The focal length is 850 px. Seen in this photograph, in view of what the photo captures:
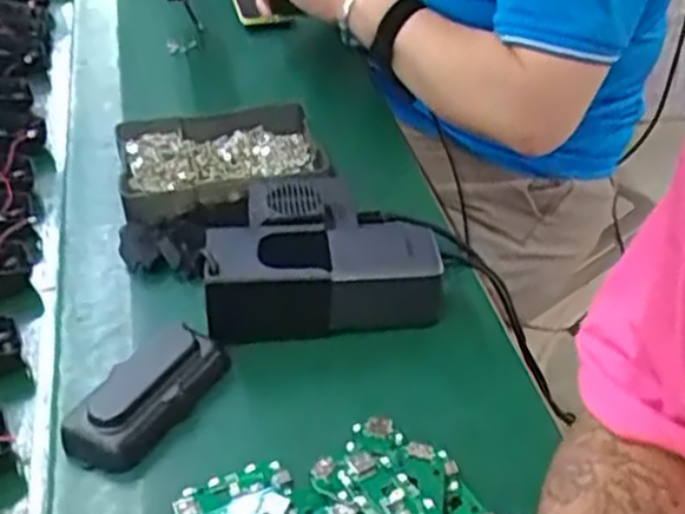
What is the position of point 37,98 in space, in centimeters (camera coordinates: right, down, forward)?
(-30.0, -15.6, 84.4)

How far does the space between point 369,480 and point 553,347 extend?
585 mm

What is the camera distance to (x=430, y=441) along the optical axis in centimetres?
48.2

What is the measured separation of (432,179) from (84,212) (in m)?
0.35

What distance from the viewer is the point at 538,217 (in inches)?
34.72

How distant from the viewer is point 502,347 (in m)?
0.54

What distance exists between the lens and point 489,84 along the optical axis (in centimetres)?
71.5

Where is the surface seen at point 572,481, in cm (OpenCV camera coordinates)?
(10.0, 9.7, 36.4)

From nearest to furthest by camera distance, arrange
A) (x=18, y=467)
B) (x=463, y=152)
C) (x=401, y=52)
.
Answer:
(x=18, y=467), (x=401, y=52), (x=463, y=152)

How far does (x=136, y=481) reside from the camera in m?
0.48

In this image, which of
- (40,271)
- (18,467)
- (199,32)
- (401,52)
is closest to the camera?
(18,467)

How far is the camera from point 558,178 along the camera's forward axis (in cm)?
87.8

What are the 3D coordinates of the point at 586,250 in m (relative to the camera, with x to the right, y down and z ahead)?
(0.280, -0.007, 0.964)

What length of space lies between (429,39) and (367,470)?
1.440ft

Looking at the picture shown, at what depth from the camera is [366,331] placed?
22.48 inches

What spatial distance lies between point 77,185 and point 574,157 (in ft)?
1.63

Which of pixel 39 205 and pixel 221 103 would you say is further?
pixel 221 103

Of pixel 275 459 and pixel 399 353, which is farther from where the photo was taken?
pixel 399 353

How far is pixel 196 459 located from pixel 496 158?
19.80 inches

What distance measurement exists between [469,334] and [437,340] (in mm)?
22

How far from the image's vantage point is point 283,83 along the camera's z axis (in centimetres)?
106.2

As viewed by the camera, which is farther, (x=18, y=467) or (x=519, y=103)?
(x=519, y=103)

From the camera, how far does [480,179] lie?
2.863 feet
